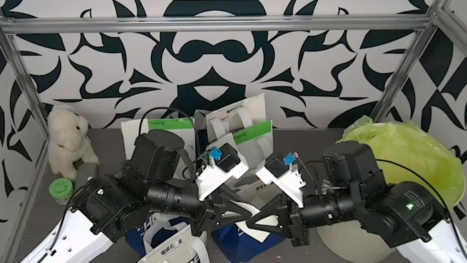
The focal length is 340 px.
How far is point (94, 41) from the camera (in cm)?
102.2
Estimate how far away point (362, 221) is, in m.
0.482
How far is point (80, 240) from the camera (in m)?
0.427
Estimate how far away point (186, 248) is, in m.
0.714
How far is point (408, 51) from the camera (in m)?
1.034
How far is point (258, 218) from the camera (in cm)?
58.3
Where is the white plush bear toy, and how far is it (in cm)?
(69, 141), 97.9 cm
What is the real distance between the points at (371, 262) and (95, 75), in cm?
100.2
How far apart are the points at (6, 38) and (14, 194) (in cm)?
46.2
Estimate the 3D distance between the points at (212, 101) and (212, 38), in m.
0.224
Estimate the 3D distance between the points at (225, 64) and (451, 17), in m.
0.615
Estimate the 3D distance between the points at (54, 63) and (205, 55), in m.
0.482
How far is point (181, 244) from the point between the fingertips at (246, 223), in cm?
16.5
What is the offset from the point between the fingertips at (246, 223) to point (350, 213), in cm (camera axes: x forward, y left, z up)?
-8.7, -14.6, 3.1
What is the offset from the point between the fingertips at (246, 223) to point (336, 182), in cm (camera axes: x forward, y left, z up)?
-9.3, -12.2, 7.9
